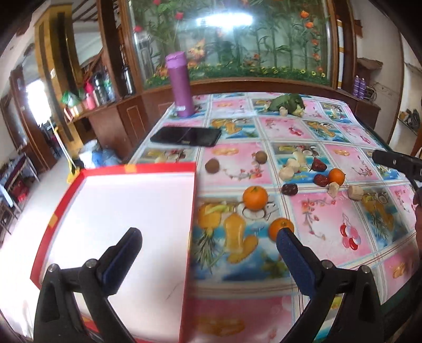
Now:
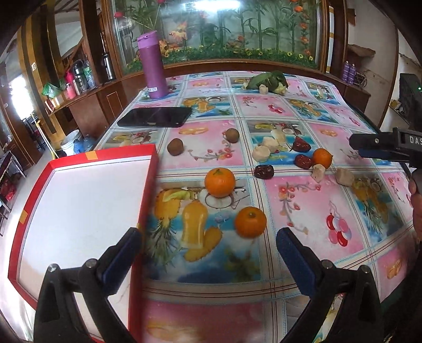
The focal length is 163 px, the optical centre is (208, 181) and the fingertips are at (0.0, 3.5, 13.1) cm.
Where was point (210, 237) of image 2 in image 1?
[249, 243]
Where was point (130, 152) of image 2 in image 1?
[171, 168]
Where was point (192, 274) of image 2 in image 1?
[234, 274]
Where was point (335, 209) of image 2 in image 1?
[347, 220]
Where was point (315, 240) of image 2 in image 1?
[331, 245]
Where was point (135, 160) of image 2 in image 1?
[175, 176]
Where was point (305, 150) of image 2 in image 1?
[322, 170]
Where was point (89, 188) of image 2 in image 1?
[129, 199]
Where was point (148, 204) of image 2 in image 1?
[194, 216]
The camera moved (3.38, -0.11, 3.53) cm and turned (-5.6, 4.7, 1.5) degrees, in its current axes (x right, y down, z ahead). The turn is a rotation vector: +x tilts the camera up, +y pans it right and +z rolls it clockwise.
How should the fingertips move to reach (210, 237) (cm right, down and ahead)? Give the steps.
Same point in image 1: (249, 243)
Lens distortion: too large to triangulate
Estimated depth ≈ 16.1 cm
Right of the camera ≈ 0.2 cm
Down from the camera ≈ 5.7 cm
Offset = (right, down, depth) − fingertips = (0.2, 5.7, 16.1) − (0.0, 3.5, 13.1) = (0.2, 2.2, 3.0) cm
If I closed now, would that point be between the fingertips? no
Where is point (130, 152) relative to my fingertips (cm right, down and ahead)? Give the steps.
Same point in image 1: (171, 168)
Lens distortion: too large to triangulate
Estimated depth ≈ 23.0 cm
Right of the camera ≈ -12.3 cm
Down from the camera ≈ -4.6 cm
Offset = (right, down, depth) − fingertips = (-12.3, -4.6, 23.0) − (0.0, 3.5, 13.1) = (-12.3, -8.1, 9.9) cm
If I closed now, would that point be between the fingertips? no
